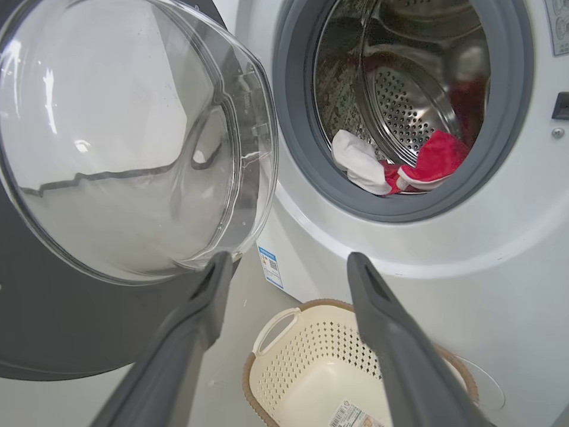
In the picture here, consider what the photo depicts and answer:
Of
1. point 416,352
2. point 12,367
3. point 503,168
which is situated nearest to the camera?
point 416,352

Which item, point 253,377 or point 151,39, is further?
point 253,377

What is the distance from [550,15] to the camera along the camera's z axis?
0.688 feet

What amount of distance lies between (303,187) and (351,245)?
0.124 metres

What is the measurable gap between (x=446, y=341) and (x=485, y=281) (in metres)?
0.125

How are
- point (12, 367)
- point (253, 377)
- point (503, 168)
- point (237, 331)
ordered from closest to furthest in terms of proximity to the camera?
point (12, 367) → point (503, 168) → point (253, 377) → point (237, 331)

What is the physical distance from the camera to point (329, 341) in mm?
519

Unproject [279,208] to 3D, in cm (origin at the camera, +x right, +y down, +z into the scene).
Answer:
(-1.1, -0.8, 53.8)

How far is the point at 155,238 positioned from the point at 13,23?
0.164 m

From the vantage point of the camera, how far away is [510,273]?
0.935 ft

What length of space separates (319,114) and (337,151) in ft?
0.253

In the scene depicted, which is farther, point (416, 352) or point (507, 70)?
point (507, 70)

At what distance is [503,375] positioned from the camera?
13.31 inches

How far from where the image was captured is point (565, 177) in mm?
235

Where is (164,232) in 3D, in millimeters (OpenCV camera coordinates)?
(-106, 17, 252)

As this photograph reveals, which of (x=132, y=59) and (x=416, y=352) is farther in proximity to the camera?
(x=132, y=59)

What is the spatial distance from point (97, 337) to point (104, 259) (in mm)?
68

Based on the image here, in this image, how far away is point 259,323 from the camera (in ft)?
2.134

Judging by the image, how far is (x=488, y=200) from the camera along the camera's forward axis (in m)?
0.292

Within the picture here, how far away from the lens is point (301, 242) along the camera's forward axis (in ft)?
1.758

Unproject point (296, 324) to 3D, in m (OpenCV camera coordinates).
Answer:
(0.019, 0.189, 0.481)

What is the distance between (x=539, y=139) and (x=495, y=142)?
3.1 centimetres

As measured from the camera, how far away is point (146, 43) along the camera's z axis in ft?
0.741
